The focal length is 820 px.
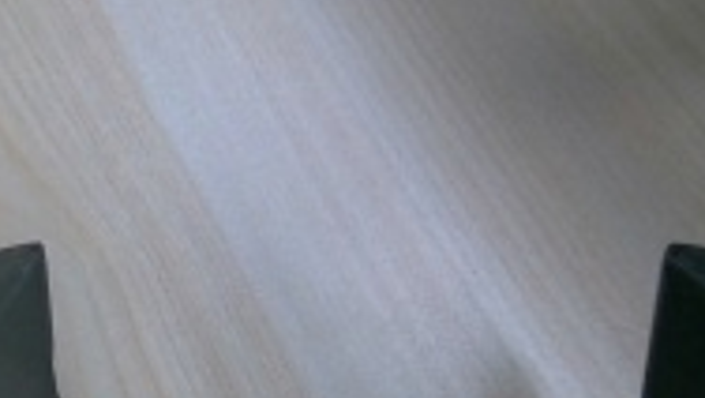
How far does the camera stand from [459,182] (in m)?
0.15

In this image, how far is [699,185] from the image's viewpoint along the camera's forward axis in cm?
15.0

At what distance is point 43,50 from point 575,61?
10.1 centimetres

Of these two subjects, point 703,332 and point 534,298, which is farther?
point 534,298

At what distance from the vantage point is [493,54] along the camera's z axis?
158 mm

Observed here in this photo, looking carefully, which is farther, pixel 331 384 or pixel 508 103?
pixel 508 103

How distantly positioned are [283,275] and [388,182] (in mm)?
26

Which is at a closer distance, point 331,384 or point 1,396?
point 1,396

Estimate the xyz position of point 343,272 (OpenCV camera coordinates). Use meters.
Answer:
(-0.002, 0.013, 0.142)

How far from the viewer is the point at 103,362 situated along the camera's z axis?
13.3cm

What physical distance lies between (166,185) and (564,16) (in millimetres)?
82

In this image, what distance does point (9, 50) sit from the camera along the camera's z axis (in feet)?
0.50

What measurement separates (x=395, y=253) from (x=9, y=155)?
0.07 meters

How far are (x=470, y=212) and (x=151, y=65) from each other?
0.07 metres

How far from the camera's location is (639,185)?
0.15m

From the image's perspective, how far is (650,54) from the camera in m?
0.16

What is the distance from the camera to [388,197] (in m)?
0.15

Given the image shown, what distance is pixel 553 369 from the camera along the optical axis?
0.14 metres

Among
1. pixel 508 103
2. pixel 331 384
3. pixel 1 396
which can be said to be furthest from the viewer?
pixel 508 103

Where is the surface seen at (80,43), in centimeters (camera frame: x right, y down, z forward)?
(-5.3, -3.0, 15.5)

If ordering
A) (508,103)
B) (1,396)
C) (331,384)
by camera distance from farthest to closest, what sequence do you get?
(508,103) > (331,384) > (1,396)

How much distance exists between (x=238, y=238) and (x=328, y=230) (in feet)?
0.05

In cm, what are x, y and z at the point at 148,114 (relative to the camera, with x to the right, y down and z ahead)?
(-3.8, -1.6, 15.0)
